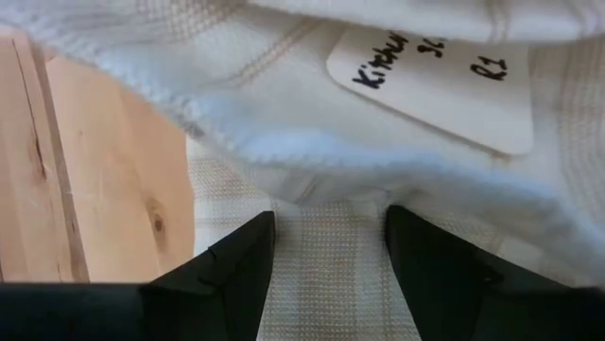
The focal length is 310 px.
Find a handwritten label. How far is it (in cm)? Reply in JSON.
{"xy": [430, 85], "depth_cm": 11.0}
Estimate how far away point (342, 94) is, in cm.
11.7
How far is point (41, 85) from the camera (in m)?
0.166
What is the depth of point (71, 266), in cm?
15.9
